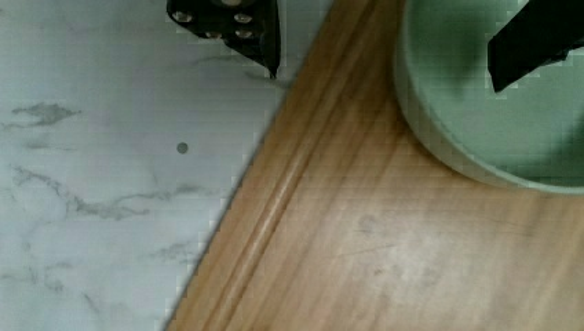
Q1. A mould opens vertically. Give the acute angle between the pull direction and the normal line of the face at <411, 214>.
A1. approximately 1°

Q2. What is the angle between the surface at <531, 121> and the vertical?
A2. approximately 88°

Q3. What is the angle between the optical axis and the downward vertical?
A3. approximately 6°

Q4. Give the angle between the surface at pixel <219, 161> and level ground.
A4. approximately 0°

